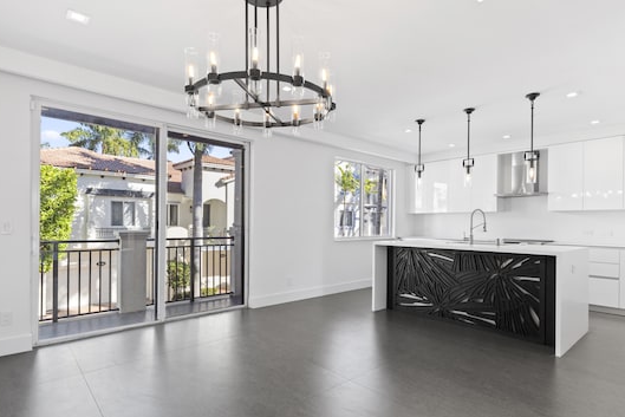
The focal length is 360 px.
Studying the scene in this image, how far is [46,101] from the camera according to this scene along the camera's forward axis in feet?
12.1

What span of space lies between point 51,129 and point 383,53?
3.52 m

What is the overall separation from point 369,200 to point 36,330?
18.2 feet

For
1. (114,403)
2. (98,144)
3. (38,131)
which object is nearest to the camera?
(114,403)

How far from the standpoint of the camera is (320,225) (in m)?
6.10

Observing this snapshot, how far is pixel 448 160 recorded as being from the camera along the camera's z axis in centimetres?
728

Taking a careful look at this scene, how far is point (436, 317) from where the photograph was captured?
4.52 m

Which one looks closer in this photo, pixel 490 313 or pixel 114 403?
pixel 114 403

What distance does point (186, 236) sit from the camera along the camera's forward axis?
5116mm

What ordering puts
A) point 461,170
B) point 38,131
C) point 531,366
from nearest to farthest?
1. point 531,366
2. point 38,131
3. point 461,170

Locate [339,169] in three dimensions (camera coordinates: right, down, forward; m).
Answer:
(0.52, -0.72, 6.71)

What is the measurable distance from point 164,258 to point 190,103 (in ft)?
8.65

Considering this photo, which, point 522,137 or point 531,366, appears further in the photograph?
point 522,137

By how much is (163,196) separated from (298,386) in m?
2.89

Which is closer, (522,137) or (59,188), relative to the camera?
(59,188)

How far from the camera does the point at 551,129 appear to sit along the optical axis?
5.60 meters

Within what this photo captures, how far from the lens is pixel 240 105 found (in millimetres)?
2520

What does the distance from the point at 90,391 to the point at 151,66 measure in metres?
2.94

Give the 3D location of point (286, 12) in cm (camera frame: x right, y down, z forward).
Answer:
(-18, -140, 263)

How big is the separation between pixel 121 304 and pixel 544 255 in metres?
5.12

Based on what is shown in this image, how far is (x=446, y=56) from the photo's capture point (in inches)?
129

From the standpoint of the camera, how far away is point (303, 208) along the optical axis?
19.2 feet

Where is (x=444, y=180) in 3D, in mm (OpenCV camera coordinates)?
(2722, -571, 7292)
